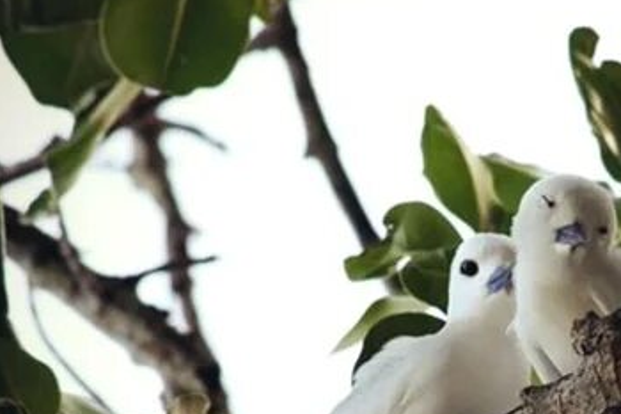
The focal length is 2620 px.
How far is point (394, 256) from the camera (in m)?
1.576
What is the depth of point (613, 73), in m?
1.499
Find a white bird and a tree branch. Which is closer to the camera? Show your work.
White bird: at (604, 288), depth ≈ 137.3 cm
Tree branch: at (316, 121), depth ≈ 177.1 cm
Depths: 137.3 < 177.1
Closer: white bird
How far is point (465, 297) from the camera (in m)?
1.507
